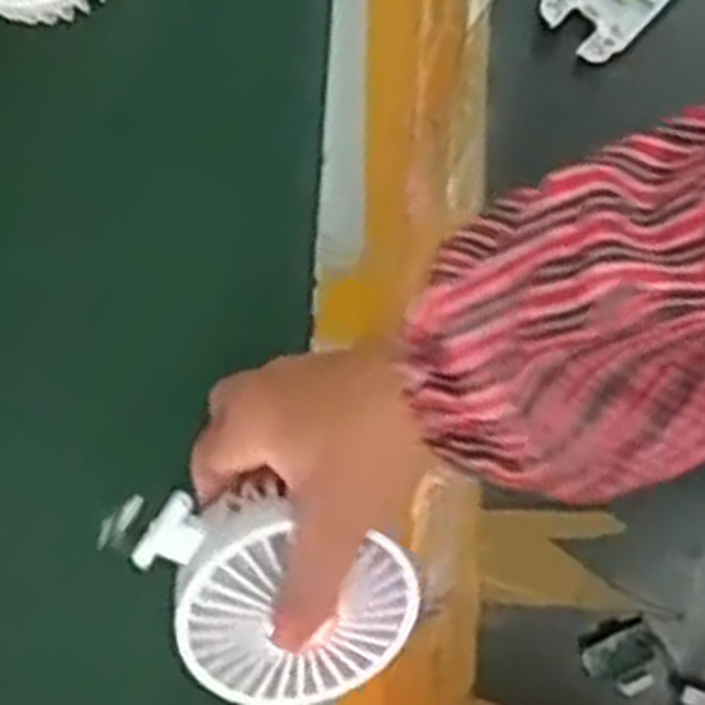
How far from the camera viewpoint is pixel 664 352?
1.389ft

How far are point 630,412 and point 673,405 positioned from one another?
0.02m

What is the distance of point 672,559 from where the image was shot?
0.57m

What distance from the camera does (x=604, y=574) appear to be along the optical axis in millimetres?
571

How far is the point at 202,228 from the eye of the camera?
2.117 ft

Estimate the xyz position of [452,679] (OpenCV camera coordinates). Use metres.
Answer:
(0.044, 0.140, 0.579)

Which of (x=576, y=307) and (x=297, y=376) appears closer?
(x=576, y=307)

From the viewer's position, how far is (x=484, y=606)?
22.76 inches

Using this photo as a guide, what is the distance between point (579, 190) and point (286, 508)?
159 mm

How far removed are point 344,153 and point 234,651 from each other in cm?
21.6

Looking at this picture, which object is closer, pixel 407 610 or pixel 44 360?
pixel 407 610

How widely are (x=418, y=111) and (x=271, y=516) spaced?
0.20 m

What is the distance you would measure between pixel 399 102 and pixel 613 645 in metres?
0.25

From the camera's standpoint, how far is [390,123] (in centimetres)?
57.2

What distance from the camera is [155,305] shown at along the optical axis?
653mm

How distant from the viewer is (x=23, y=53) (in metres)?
0.62

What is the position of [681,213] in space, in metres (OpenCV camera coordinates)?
(0.100, -0.042, 0.383)

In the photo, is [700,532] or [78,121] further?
[78,121]

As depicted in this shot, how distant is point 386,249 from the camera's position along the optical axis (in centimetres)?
57.6

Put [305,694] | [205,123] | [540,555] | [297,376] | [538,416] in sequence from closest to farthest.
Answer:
[538,416] → [297,376] → [305,694] → [540,555] → [205,123]

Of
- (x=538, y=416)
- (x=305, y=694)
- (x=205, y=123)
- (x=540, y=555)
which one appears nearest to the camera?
(x=538, y=416)

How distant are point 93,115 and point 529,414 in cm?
32.2

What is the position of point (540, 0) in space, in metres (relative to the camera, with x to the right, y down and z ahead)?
(0.088, -0.164, 0.581)
